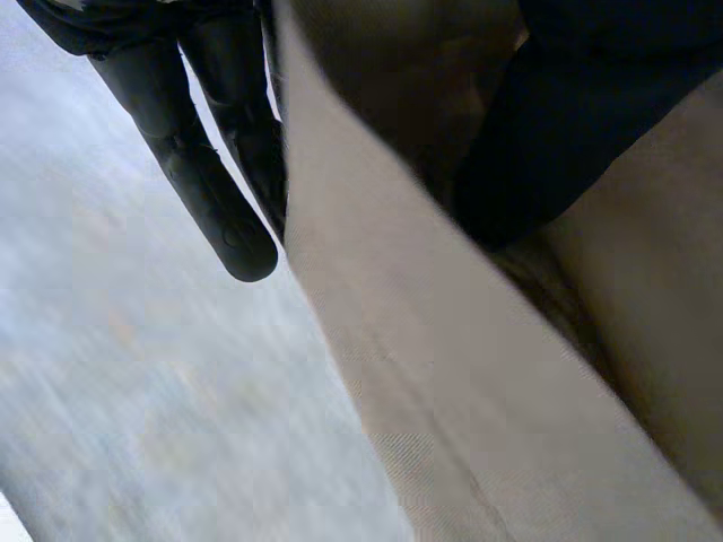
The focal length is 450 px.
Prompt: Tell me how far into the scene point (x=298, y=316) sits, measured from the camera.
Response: 26.1 inches

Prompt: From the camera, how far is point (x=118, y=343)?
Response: 24.5 inches

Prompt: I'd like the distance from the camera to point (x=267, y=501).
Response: 24.1 inches

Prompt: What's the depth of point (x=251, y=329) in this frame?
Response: 25.6 inches

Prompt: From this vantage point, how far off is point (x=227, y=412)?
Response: 24.7 inches

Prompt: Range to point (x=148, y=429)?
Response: 24.0 inches

